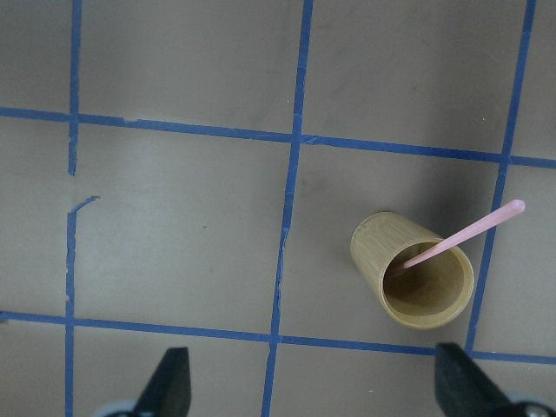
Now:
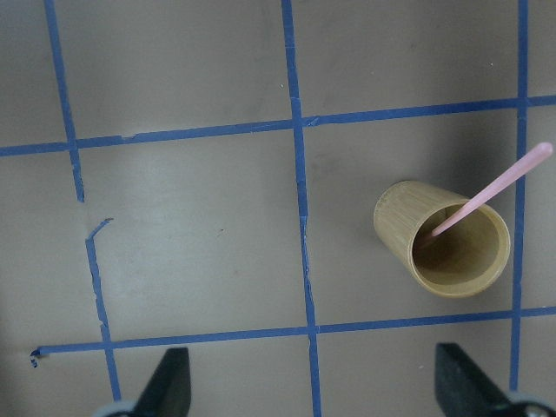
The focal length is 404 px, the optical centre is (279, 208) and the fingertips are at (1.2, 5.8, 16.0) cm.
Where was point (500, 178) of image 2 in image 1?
[474, 225]
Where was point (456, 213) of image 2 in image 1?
[429, 250]
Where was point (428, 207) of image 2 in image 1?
[405, 239]
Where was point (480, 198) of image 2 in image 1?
[453, 240]
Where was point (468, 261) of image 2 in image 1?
[432, 296]
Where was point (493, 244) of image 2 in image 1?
[457, 284]
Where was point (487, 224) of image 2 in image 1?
[455, 265]
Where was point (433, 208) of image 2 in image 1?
[409, 242]
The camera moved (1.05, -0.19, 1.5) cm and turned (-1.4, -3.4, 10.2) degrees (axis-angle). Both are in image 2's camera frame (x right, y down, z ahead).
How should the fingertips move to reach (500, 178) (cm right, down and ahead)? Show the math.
Match in image 1: (474, 225)
Lens distortion: small
Corrected for the turn = (474, 225) rotated by (1.4, 3.4, -10.2) degrees = (503, 177)
Parallax in x = 503 − 500 = 3 px, too small to triangulate
Depth ≈ 26.2 cm
Right of the camera = (x − centre x) × depth / focal length = (500 − 279) × 26.2 / 404 = 14.3 cm
Down from the camera = (y − centre y) × depth / focal length = (178 − 208) × 26.2 / 404 = -1.9 cm
From the fingertips = (right, down, depth) − fingertips = (14.3, -1.9, 26.2) − (1.2, 5.8, 16.0) = (13.1, -7.7, 10.2) cm
Between the fingers? no
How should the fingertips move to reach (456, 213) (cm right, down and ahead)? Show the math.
Match in image 1: (429, 250)
Lens distortion: small
Corrected for the turn = (429, 250) rotated by (1.4, 3.4, -10.2) degrees = (461, 211)
Parallax in x = 461 − 456 = 5 px, too small to triangulate
Depth ≈ 33.1 cm
Right of the camera = (x − centre x) × depth / focal length = (456 − 279) × 33.1 / 404 = 14.5 cm
Down from the camera = (y − centre y) × depth / focal length = (213 − 208) × 33.1 / 404 = 0.4 cm
From the fingertips = (right, down, depth) − fingertips = (14.5, 0.4, 33.1) − (1.2, 5.8, 16.0) = (13.3, -5.4, 17.1) cm
Between the fingers? no
